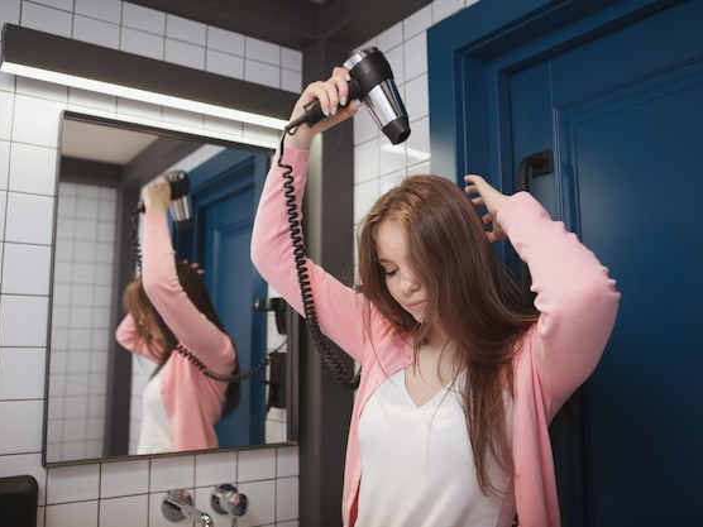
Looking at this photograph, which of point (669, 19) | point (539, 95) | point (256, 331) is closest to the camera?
point (669, 19)

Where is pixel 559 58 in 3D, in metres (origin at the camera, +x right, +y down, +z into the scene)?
(0.48, -0.47, 1.46)

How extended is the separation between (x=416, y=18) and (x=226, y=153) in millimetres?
640

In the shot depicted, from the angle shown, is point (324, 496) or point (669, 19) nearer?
point (669, 19)

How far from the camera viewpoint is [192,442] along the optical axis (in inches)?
64.2

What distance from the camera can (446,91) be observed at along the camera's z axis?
1563mm

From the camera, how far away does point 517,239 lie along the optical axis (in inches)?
42.4

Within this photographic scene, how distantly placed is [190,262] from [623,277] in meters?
1.06

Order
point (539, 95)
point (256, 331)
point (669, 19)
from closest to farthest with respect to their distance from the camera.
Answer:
point (669, 19), point (539, 95), point (256, 331)

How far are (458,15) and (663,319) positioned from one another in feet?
2.81

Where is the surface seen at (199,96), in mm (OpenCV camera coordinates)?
(-408, -447, 1691)

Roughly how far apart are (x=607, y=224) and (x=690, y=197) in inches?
6.9

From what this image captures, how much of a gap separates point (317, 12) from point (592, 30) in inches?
33.0

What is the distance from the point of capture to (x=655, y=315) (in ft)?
4.10

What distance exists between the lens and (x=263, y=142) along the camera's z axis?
1.83 m

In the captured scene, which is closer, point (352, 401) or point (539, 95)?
point (539, 95)

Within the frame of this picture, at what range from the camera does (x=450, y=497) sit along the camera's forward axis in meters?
1.07

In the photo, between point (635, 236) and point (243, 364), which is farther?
point (243, 364)

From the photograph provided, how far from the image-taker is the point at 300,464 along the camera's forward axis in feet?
5.86

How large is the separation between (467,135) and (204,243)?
74cm

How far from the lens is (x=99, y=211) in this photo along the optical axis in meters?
1.56

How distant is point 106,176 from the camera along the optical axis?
1.57 m

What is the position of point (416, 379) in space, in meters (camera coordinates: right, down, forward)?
(0.13, 0.22, 1.22)
